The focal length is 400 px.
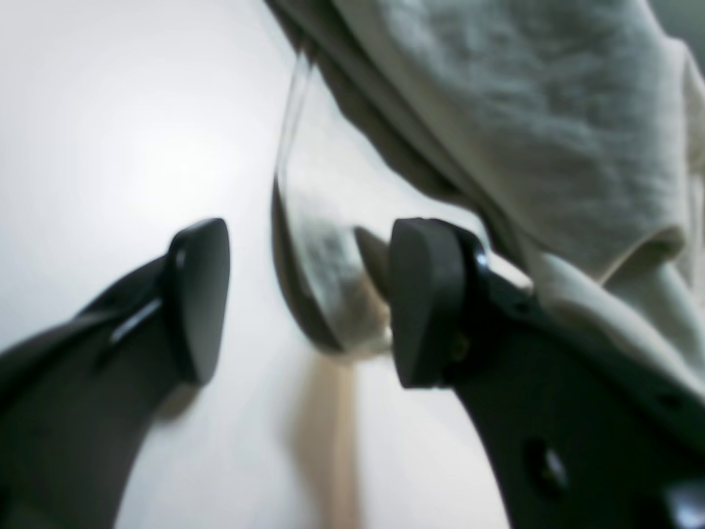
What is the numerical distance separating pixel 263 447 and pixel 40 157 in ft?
0.33

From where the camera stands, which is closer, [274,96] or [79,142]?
[79,142]

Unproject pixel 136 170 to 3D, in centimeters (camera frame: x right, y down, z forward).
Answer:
(-6.5, -2.8, 11.4)

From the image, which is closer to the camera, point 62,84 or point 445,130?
point 62,84

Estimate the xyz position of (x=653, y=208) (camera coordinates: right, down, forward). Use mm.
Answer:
(121, -23, 173)

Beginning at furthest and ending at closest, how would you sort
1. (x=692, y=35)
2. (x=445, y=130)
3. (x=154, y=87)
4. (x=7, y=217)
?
(x=692, y=35)
(x=445, y=130)
(x=154, y=87)
(x=7, y=217)

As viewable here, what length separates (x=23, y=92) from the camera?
0.10m

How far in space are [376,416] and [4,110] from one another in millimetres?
141

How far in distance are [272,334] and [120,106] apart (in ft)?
0.28

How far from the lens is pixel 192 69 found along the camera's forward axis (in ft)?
0.45

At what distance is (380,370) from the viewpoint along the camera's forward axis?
0.458 ft

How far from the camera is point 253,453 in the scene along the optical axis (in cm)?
10.6

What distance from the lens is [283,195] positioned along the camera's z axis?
0.452 ft

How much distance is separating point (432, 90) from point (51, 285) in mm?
157

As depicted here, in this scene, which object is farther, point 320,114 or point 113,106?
point 320,114

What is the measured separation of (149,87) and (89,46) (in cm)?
2.1

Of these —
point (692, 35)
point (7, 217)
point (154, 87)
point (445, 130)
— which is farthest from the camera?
point (692, 35)

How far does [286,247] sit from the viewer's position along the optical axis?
0.14 metres

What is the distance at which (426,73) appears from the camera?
0.561 ft

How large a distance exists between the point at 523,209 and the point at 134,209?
0.16 m

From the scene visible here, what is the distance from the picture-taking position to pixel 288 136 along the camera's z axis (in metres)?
0.15

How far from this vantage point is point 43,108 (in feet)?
0.34

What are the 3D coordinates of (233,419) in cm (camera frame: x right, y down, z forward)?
(-3.3, 4.3, 10.6)
